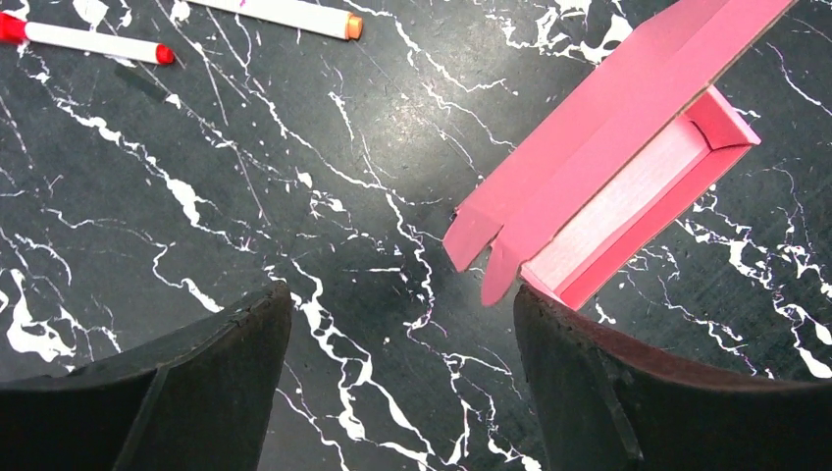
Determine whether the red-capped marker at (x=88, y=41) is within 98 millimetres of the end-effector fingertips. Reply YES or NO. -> NO
